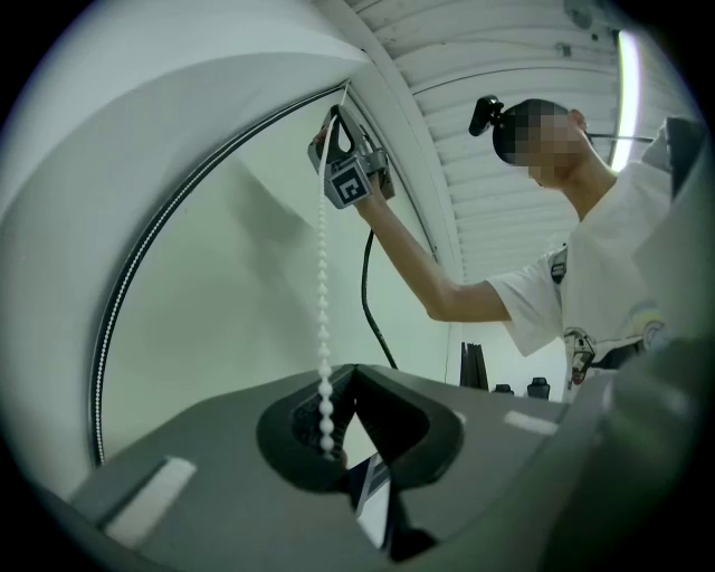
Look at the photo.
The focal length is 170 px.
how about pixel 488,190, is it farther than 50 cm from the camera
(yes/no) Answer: yes
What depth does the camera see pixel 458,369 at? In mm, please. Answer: 2274 mm
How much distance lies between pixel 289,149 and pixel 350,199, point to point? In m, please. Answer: 0.247 m
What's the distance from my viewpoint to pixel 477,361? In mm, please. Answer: 2281 mm
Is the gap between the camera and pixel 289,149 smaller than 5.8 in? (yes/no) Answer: no
